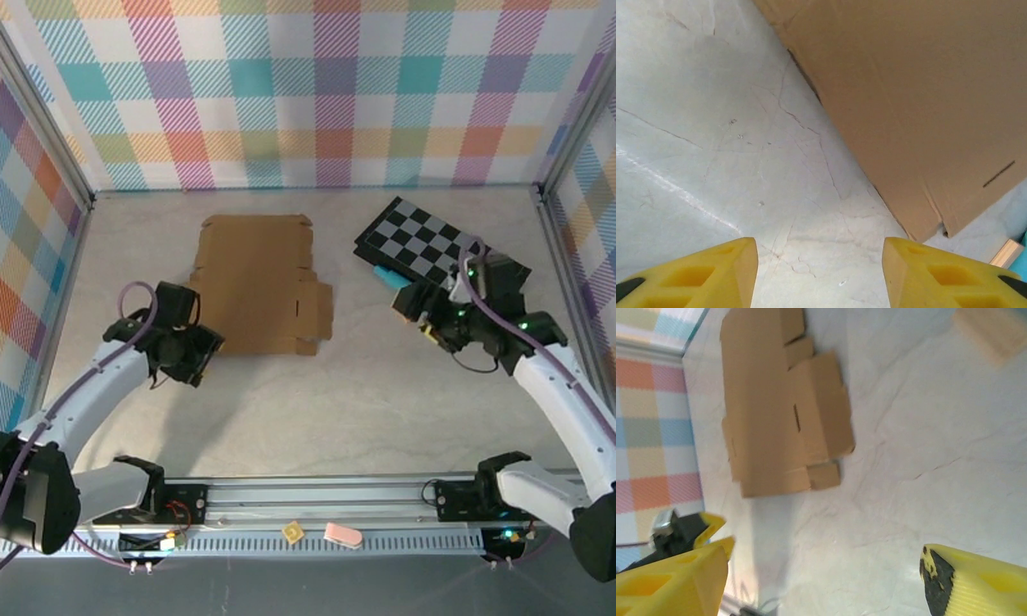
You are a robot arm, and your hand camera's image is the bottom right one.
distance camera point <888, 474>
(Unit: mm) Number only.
285
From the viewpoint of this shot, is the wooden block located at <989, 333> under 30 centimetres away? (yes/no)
yes
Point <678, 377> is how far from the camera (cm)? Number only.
81
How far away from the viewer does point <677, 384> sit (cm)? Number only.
80
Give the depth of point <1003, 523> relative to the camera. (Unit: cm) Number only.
21
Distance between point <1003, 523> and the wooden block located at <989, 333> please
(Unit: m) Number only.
0.15
